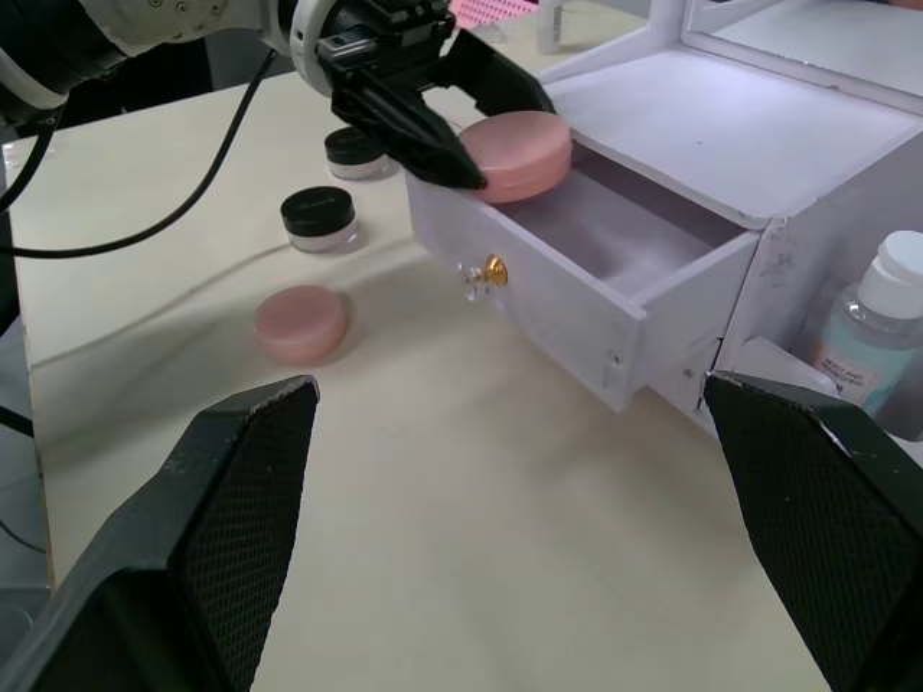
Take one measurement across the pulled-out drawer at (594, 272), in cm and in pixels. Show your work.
Actual size ≈ 13.6 cm
Edges: (438, 189), (718, 339)
Size in the image = √((718 - 438)² + (339 - 189)²) = 318 px
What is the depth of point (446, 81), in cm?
28.3
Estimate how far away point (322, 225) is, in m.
0.41
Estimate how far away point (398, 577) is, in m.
0.24
